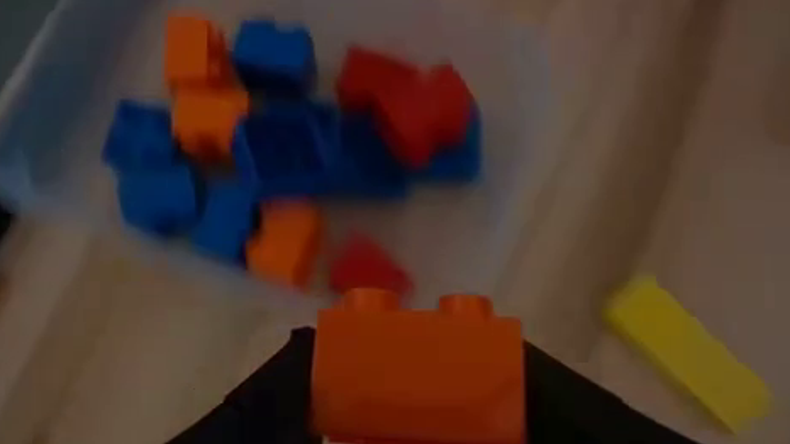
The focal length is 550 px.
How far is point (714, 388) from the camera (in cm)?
23.0
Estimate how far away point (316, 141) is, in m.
0.222
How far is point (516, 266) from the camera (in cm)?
25.4
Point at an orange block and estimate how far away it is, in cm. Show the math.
Pixel: (417, 371)
Edges: (312, 364), (525, 378)
Size in pixels = √((525 - 312)² + (378 - 364)²) = 213 px
Physical size ≈ 3.1 cm
Distance from the camera = focal length · physical size / size in pixels = 550 · 3.1 / 213 = 8.0 cm
